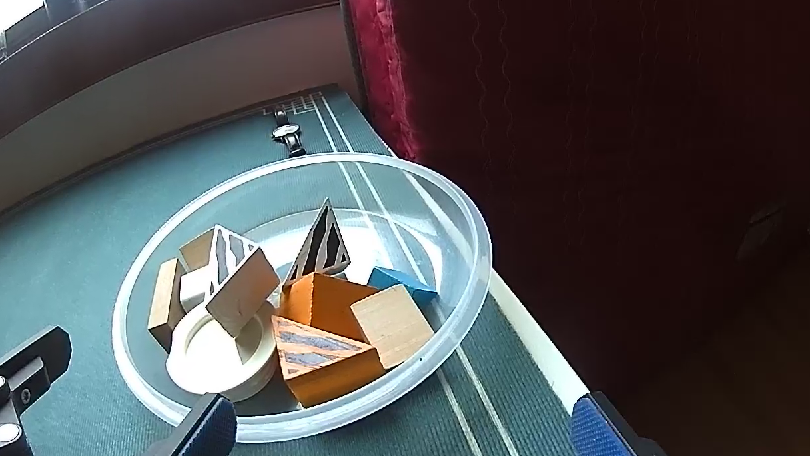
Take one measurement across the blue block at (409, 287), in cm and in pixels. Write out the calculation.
Physical span ≈ 3.8 cm
Edges: (371, 273), (435, 297)
Span in pixels = sqrt((435 - 371)^2 + (297 - 273)^2) = 68 px
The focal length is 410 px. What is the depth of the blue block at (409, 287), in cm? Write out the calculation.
Depth = focal length * physical span / span in pixels = 410 * 3.8 / 68 = 22.9 cm
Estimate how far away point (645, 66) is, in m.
0.36
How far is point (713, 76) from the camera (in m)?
0.40
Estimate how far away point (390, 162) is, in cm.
29.2
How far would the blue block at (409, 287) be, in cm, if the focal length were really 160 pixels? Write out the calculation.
Depth = focal length * physical span / span in pixels = 160 * 3.8 / 68 = 8.9 cm
